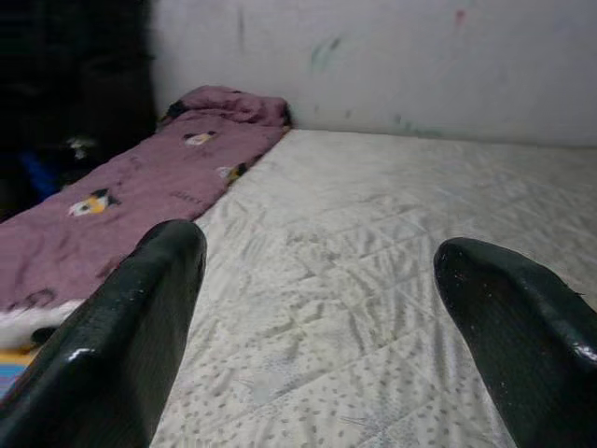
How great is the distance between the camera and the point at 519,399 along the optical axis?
0.070 m

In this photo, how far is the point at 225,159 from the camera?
1.085m

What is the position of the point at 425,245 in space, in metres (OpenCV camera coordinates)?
(0.256, 0.037, 0.763)

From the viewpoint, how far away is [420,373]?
510 millimetres

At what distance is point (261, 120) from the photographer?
4.358 ft

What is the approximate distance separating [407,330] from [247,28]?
1169 millimetres

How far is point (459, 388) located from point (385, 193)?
550mm

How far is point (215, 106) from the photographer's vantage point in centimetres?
138.2

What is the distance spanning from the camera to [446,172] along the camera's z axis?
41.64 inches

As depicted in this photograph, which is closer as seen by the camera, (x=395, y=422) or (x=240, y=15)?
(x=395, y=422)

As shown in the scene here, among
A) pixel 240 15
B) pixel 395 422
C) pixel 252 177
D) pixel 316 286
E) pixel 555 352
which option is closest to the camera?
pixel 555 352

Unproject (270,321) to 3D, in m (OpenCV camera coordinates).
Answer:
(-0.045, 0.150, 0.597)

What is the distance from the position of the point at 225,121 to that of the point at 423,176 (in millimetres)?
724

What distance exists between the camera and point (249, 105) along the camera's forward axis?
1.343 meters

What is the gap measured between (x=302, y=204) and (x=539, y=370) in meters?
0.856

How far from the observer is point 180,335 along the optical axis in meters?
0.086

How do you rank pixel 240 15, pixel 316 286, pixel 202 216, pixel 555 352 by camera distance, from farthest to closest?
pixel 240 15, pixel 202 216, pixel 316 286, pixel 555 352

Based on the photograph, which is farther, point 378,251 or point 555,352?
point 378,251

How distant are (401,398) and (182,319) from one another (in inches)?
18.37

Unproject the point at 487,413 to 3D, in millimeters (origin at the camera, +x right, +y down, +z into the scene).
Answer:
(231, 229, 460)

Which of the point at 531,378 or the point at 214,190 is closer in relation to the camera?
the point at 531,378

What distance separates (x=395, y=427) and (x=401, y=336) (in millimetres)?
144

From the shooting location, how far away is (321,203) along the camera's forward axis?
3.016 feet
